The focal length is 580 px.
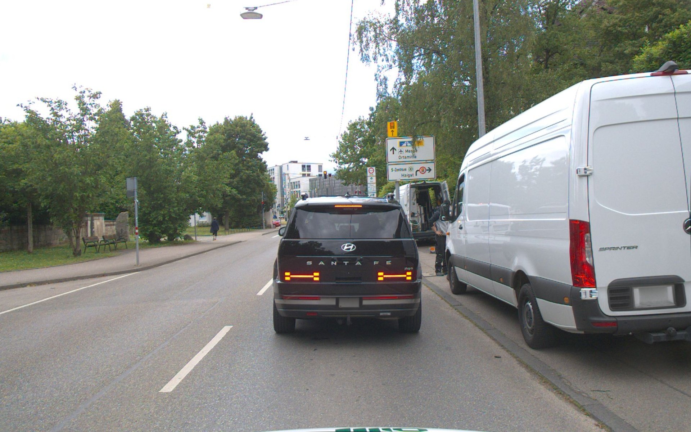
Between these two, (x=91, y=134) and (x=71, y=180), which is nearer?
(x=71, y=180)

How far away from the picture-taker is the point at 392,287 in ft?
21.9

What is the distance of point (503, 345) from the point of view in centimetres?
672

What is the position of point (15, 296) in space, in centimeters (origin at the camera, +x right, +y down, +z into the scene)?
(-776, 185, 1342)

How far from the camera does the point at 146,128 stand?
32626mm

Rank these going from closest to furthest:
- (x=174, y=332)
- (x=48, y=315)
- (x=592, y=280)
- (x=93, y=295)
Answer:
(x=592, y=280) < (x=174, y=332) < (x=48, y=315) < (x=93, y=295)

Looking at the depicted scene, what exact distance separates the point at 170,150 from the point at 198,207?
4.08m

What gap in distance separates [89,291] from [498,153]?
33.9ft

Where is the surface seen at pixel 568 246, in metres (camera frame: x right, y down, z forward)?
(2.02, 0.30, 5.39)

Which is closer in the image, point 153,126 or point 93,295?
point 93,295

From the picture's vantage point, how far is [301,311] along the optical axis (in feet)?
21.9

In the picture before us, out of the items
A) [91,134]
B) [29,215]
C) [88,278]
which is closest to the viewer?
[88,278]

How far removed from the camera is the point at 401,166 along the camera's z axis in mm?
24129

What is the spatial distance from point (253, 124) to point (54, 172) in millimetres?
38638

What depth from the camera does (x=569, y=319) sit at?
5.57 metres

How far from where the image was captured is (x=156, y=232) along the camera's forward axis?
3318cm

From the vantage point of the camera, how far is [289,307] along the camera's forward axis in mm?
6684

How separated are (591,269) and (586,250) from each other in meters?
0.19

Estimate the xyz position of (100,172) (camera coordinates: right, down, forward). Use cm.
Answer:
(-979, -148, 2270)

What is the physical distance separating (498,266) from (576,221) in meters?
2.63

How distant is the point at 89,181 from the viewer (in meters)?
22.2

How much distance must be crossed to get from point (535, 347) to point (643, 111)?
2.73m
